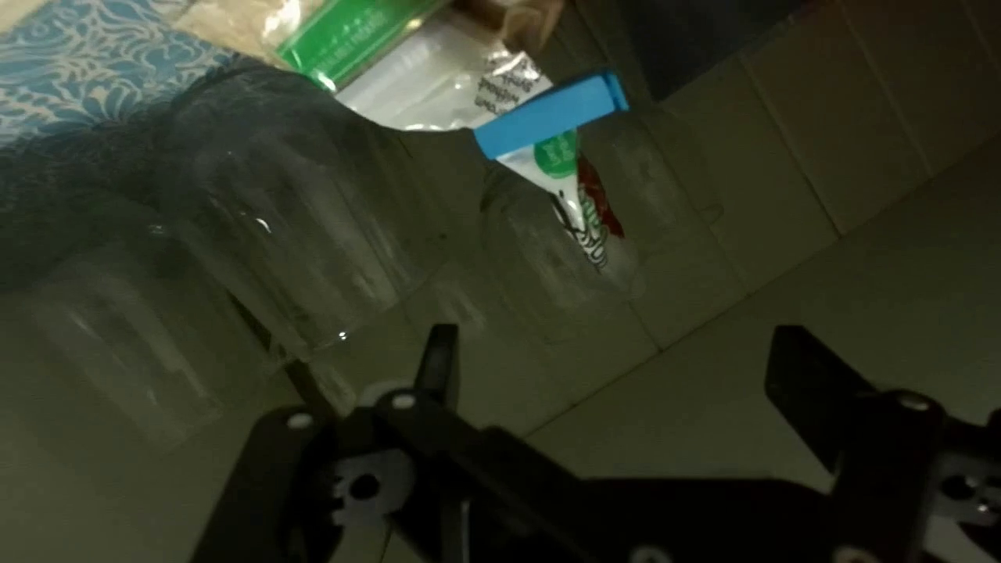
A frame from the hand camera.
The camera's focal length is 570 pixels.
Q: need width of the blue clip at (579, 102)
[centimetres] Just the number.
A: 1.5
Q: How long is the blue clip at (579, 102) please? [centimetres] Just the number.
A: 5.3
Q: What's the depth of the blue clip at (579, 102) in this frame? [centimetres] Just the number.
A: 19.6
